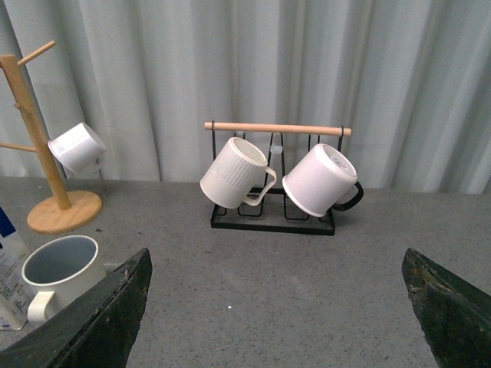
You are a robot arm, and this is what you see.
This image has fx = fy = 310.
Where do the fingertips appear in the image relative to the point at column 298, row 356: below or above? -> In the image, the fingertips are above the point at column 298, row 356.
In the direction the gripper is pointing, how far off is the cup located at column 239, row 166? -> Still 351 millimeters.
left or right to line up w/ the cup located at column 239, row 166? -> left
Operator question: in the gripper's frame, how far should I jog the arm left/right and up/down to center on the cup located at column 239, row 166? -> It's 19 millimeters to the left and 140 millimeters down.
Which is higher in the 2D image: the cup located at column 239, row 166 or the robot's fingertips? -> In the 2D image, the cup located at column 239, row 166 appears higher than the robot's fingertips.
